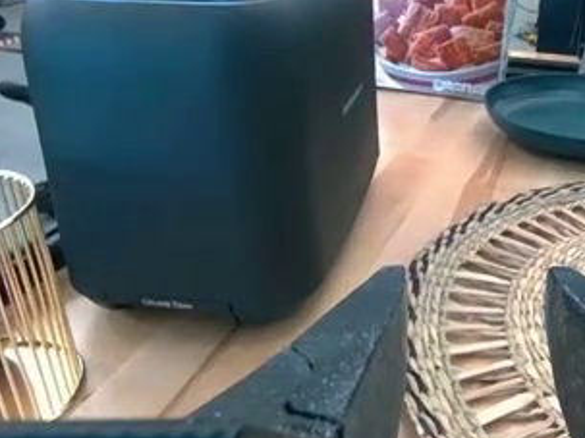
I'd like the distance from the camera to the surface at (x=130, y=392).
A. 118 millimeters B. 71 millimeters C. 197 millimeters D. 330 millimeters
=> D
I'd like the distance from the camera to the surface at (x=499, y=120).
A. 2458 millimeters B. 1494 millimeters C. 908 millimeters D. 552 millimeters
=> D
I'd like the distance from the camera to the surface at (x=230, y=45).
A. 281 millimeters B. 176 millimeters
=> A
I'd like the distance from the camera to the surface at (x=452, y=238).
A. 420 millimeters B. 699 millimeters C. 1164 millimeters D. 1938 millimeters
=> A
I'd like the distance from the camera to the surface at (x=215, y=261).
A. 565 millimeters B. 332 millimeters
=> B
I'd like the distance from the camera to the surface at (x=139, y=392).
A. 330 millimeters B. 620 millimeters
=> A
